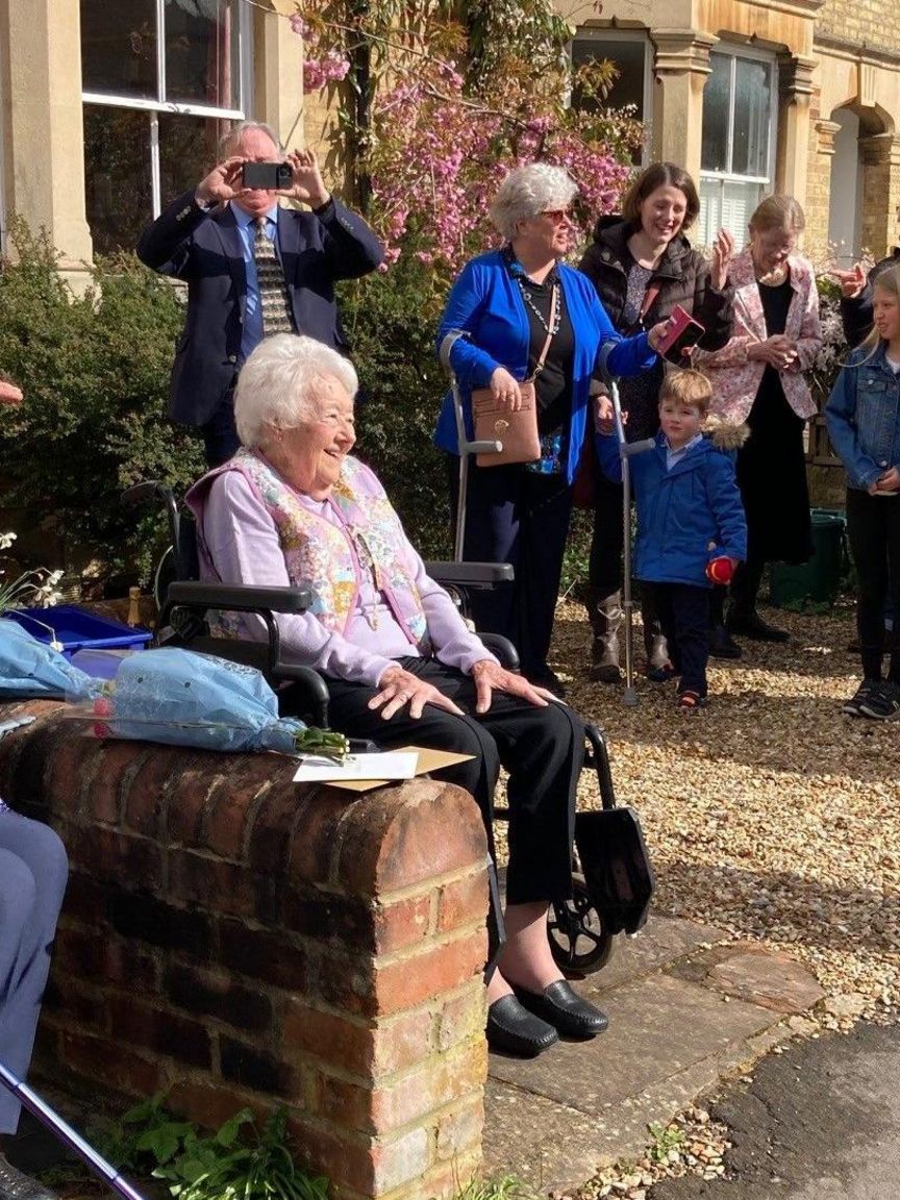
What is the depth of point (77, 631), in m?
4.281
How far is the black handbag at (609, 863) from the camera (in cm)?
371.9
